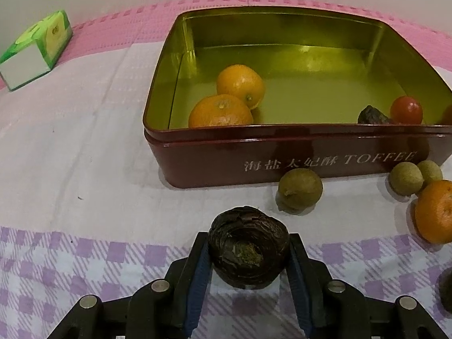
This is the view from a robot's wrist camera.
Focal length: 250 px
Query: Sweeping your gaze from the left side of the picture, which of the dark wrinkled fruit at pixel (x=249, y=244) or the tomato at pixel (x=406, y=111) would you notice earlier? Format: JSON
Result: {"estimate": "the dark wrinkled fruit"}
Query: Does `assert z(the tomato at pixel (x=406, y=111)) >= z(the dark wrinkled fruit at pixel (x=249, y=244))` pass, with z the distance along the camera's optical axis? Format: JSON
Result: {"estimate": "yes"}
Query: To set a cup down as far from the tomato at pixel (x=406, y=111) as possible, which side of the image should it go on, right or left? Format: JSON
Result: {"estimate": "left"}
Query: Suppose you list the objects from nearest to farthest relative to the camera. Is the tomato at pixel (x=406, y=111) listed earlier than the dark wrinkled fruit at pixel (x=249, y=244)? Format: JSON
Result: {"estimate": "no"}
